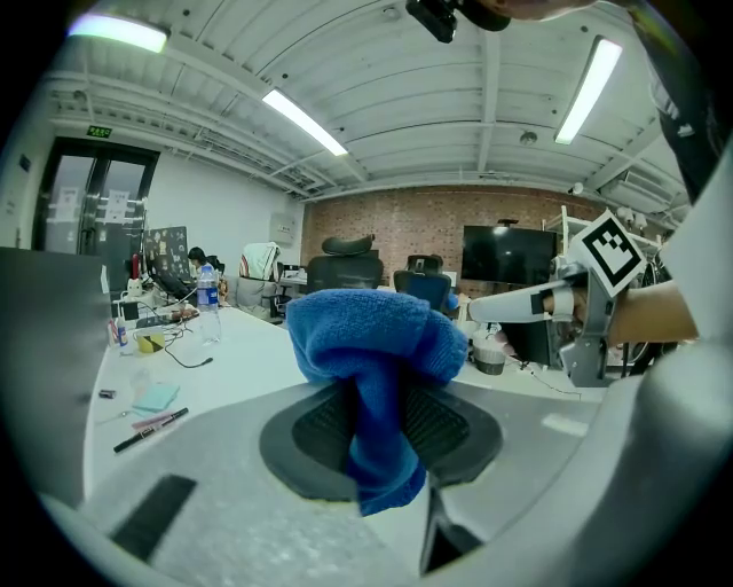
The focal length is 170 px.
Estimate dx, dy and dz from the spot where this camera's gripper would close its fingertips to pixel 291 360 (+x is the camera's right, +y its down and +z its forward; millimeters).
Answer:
(-213, 129, 295)

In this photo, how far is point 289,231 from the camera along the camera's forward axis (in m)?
3.365

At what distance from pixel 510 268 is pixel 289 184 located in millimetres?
3888

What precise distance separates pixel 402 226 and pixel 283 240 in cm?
239.0

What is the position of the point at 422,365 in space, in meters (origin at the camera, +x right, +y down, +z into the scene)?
(0.026, 0.039, 0.084)

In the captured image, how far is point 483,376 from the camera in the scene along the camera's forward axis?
5.031 ft

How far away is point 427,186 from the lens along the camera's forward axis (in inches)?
100.03

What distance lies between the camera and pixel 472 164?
216.1cm

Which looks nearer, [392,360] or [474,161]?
[392,360]

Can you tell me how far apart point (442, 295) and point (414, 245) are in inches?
59.45

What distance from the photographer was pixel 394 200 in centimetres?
277.7

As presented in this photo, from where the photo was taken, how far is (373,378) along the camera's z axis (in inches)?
3.20

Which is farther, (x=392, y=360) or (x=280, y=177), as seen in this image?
(x=280, y=177)

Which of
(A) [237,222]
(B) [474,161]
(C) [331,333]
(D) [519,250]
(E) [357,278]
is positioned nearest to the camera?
(C) [331,333]

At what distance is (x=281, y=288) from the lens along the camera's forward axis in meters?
2.937

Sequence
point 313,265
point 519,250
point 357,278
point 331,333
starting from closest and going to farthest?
point 331,333, point 357,278, point 313,265, point 519,250

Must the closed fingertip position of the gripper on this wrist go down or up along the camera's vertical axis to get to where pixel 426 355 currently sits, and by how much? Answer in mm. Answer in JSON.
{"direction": "up", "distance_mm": 20}

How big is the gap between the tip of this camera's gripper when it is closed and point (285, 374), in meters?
0.337

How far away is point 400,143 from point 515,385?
327.3 cm

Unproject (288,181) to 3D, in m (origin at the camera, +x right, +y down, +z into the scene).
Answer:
(-1.608, -2.086, 2.845)

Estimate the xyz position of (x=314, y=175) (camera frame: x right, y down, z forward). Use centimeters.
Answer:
(-103.1, -205.7, 272.8)

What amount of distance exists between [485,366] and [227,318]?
2207mm

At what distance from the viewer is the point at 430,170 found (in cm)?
248.1

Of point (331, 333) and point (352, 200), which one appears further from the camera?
point (352, 200)

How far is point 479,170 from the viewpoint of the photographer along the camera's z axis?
80.14 inches

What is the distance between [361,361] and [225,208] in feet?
11.520

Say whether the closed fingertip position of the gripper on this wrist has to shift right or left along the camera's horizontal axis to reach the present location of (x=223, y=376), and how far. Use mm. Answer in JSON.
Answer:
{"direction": "left", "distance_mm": 319}
